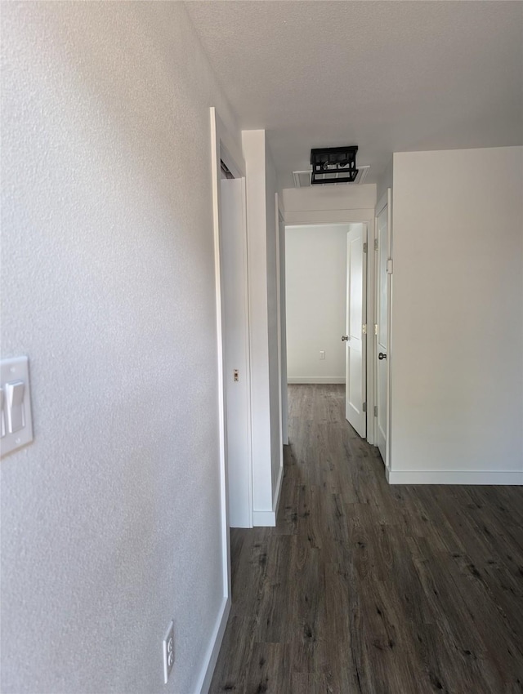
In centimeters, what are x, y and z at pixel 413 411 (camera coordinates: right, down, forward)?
(113, 48, 313)

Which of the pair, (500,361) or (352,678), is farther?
(500,361)

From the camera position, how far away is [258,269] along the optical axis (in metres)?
2.49

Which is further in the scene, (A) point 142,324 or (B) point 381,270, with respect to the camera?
(B) point 381,270

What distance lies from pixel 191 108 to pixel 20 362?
1.19 metres

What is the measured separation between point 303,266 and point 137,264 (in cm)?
574

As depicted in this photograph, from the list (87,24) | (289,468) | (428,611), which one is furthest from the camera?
(289,468)

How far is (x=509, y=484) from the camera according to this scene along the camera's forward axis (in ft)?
10.2

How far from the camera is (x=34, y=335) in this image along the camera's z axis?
62 centimetres

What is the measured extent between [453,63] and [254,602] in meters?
2.54

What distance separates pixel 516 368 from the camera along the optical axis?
3025mm

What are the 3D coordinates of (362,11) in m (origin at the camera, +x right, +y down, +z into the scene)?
(0.34, -1.14, 1.43)

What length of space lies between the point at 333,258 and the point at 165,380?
566 cm

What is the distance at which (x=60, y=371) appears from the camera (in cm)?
69

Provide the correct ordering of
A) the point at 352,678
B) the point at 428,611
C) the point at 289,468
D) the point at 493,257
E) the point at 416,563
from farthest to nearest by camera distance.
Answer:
the point at 289,468 > the point at 493,257 > the point at 416,563 > the point at 428,611 > the point at 352,678

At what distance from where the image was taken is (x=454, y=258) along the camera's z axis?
3.00m

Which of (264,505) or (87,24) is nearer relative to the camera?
(87,24)

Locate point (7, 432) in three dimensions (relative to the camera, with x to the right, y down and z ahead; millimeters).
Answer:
(-339, 114, 563)

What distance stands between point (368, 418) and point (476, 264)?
173 cm

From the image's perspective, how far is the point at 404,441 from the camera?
3.15 m

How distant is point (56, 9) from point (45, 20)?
2.0 inches

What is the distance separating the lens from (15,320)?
1.92 ft

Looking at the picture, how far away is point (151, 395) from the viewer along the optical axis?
107 cm
